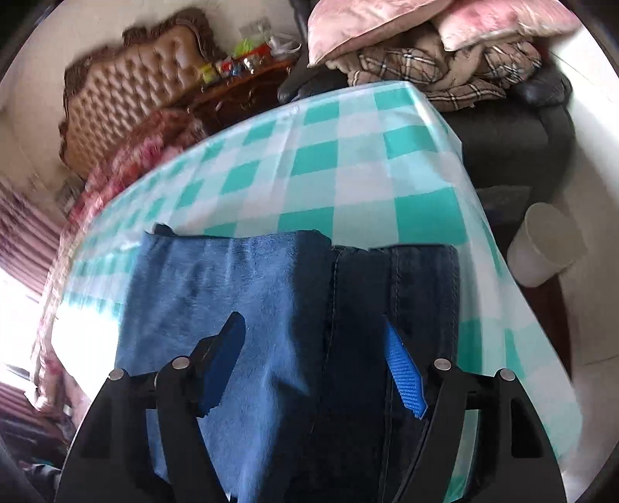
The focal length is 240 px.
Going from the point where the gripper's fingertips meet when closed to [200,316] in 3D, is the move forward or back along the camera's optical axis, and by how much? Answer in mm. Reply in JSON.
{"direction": "forward", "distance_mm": 49}

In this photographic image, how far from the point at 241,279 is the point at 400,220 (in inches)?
5.36

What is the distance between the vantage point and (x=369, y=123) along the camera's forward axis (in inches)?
10.58

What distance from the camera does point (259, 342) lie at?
0.142 metres

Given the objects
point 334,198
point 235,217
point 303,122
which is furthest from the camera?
point 303,122

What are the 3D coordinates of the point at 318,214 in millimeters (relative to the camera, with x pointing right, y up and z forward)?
(6, 40, 225)

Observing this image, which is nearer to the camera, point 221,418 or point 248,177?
point 221,418

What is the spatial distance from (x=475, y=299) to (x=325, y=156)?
0.722ft

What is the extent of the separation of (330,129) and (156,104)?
5.278 ft

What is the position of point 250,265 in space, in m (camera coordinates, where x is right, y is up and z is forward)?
(-0.046, -0.006, 0.175)

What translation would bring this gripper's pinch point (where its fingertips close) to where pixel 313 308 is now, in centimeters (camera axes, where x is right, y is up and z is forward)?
(0.0, 0.7, 0.3)

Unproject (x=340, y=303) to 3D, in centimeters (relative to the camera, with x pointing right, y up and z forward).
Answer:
(1.6, -2.6, 13.3)

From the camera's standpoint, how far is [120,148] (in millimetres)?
1142

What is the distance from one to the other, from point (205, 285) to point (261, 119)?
347 millimetres

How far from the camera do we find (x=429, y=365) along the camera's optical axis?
0.221 feet

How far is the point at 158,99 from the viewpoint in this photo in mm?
1074

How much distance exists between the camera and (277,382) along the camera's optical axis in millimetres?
118

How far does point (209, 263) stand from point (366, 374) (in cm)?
15.6

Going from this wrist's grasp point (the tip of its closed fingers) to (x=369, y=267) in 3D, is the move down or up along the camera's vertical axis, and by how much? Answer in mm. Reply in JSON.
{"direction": "up", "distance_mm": 30}

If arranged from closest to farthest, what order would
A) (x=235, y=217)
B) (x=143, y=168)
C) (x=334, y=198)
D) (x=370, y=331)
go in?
(x=370, y=331), (x=334, y=198), (x=235, y=217), (x=143, y=168)

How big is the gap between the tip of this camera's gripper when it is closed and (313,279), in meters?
0.025

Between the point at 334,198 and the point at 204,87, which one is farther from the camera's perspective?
the point at 204,87

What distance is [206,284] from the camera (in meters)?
0.189

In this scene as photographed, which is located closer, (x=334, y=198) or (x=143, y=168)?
(x=334, y=198)

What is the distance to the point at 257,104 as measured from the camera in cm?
89.3

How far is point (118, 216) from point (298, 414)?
708 mm

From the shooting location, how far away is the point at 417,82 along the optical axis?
41.8cm
